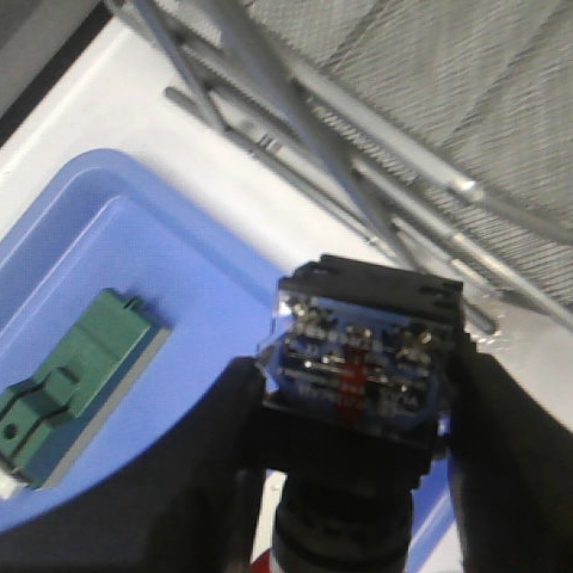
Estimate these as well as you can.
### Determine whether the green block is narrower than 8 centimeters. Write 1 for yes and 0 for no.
1

